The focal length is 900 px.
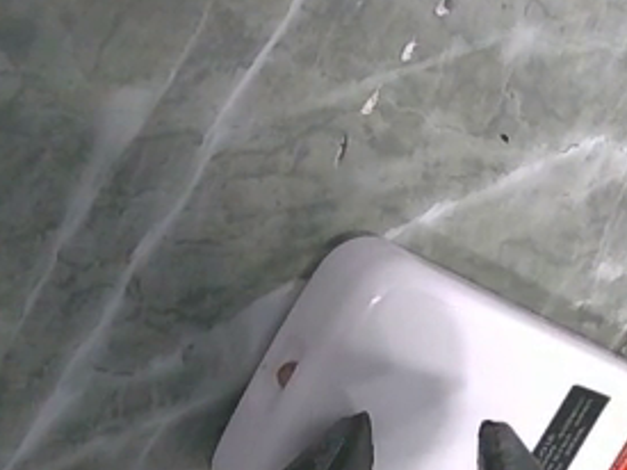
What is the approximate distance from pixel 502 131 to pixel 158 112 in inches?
2.64

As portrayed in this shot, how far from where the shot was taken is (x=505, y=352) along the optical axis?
6.51 inches

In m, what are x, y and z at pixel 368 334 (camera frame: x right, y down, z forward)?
(0.009, 0.016, 0.147)

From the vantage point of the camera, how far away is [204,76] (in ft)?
0.426

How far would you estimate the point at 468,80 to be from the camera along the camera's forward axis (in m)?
0.157

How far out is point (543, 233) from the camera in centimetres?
18.5

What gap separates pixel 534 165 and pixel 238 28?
71 millimetres

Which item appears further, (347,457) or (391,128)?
(391,128)

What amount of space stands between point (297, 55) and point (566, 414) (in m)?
0.097

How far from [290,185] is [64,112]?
0.121ft

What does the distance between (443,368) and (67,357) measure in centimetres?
6.3

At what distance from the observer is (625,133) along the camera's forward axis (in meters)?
0.186

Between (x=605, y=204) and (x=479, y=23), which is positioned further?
(x=605, y=204)

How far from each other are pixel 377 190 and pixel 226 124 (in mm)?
32

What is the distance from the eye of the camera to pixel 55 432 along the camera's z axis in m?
0.139

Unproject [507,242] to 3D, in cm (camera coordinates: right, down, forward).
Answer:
(3.9, 0.2, 17.9)

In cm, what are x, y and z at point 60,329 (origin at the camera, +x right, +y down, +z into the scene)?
(-3.5, 1.4, 13.3)

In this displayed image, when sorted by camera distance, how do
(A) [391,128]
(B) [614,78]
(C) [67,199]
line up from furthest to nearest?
(B) [614,78] > (A) [391,128] > (C) [67,199]

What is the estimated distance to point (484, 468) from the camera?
0.117 metres

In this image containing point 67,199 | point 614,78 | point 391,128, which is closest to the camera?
point 67,199

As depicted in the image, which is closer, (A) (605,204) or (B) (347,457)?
(B) (347,457)

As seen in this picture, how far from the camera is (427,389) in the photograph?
158 mm

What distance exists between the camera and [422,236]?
0.541ft
